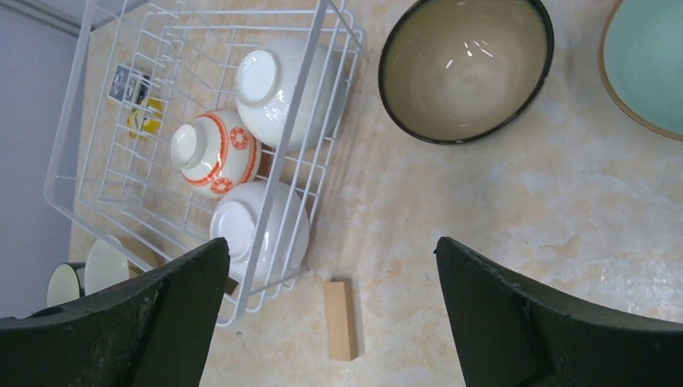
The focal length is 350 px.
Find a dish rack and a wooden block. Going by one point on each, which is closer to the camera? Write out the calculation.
Dish rack: at (184, 43), depth ≈ 53.8 cm
Wooden block: at (342, 343), depth ≈ 33.6 cm
Compare the depths: 33.6 < 53.8
Closer: wooden block
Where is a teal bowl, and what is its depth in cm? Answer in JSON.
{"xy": [641, 58], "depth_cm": 22.8}
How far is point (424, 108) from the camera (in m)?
0.303
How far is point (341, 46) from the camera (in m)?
0.386
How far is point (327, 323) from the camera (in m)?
0.346
